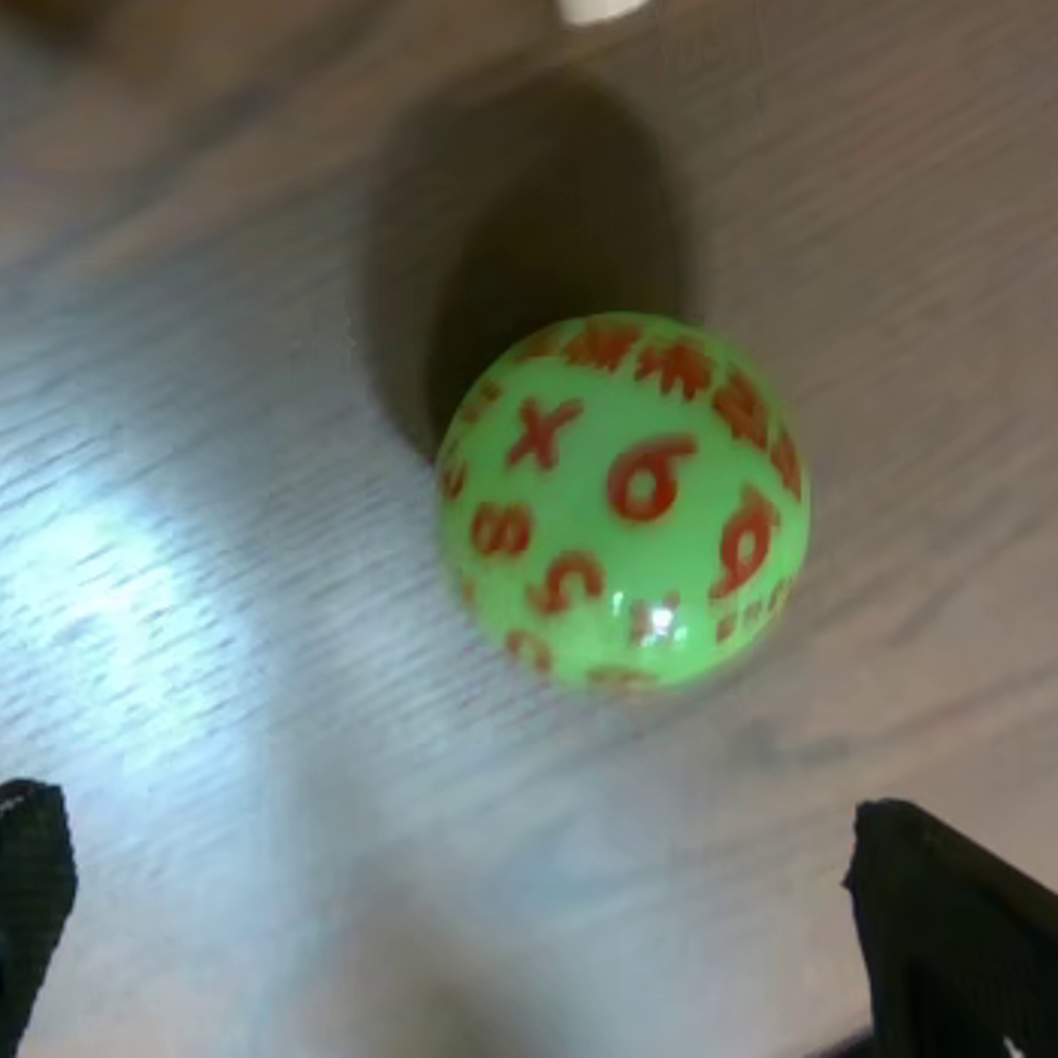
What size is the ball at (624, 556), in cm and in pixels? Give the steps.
Actual size: about 6.0 cm
Endpoints: (624, 315), (624, 687)
Apparent size = 687 - 315 = 372 px
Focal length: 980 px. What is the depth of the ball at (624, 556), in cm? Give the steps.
Depth = focal length * actual size / apparent size = 980 * 6.0 / 372 = 15.8 cm
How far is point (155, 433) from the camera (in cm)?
18.1
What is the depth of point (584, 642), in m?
0.153
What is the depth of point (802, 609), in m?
0.254
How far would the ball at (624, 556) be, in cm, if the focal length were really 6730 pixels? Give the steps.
Depth = focal length * actual size / apparent size = 6730 * 6.0 / 372 = 108.5 cm
